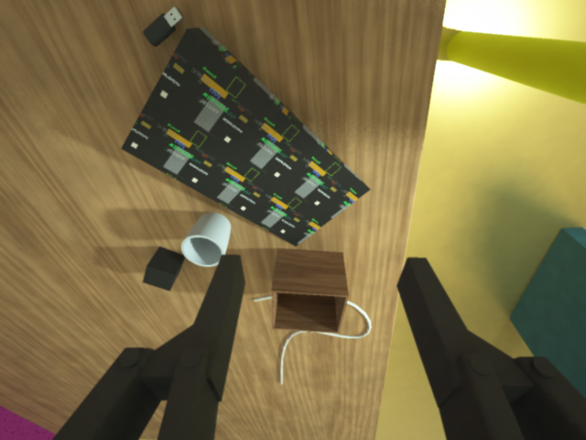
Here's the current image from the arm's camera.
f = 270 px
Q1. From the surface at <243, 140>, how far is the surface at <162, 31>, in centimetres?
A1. approximately 10.1cm

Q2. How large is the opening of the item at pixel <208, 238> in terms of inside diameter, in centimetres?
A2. approximately 4.3cm

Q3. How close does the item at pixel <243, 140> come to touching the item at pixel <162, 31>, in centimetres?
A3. approximately 1.4cm

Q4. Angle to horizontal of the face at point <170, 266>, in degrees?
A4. approximately 90 degrees

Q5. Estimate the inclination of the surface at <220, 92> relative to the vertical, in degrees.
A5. approximately 80 degrees

